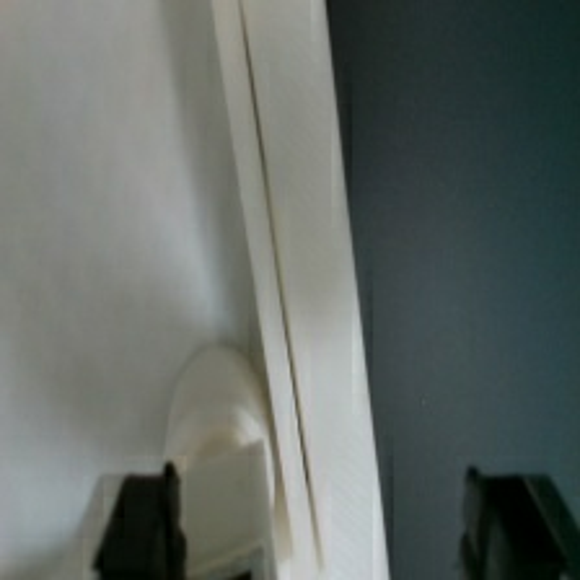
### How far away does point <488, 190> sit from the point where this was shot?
Close to 15.0 centimeters.

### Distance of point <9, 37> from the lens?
I'd estimate 11.7 centimeters.

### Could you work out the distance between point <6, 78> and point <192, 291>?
Straight line: 6.3 centimeters.

